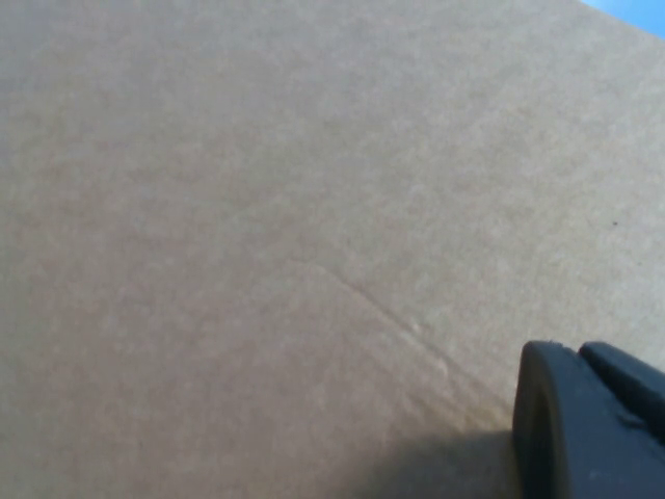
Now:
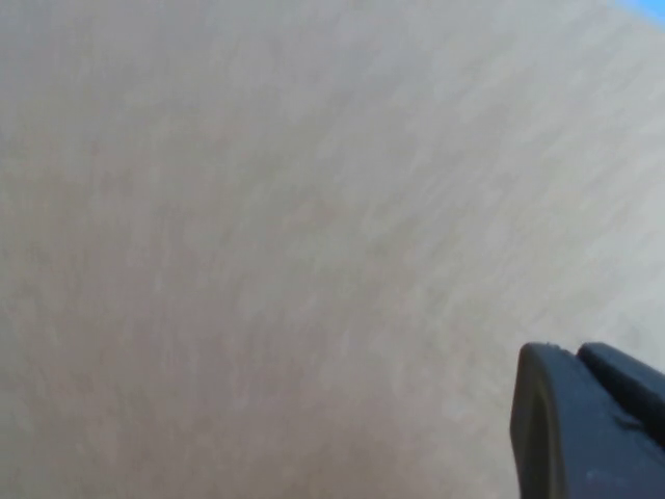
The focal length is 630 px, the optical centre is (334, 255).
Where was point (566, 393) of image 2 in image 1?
on the gripper
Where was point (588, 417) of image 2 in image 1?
on the gripper
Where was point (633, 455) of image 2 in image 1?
on the gripper
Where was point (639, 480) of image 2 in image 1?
on the gripper
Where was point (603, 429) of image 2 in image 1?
on the gripper
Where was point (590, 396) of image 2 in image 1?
on the gripper
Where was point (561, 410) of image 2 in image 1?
on the gripper
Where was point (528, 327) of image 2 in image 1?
hidden
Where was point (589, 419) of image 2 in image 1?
on the gripper
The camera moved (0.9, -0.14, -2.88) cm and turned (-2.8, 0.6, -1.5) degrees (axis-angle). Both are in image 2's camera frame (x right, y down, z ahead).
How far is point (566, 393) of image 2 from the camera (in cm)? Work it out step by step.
Same point in image 1: it moves with the camera, so can't triangulate
Estimated depth ≈ 9.7 cm
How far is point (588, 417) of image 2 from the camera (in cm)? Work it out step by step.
Same point in image 1: it moves with the camera, so can't triangulate
Estimated depth ≈ 9.0 cm
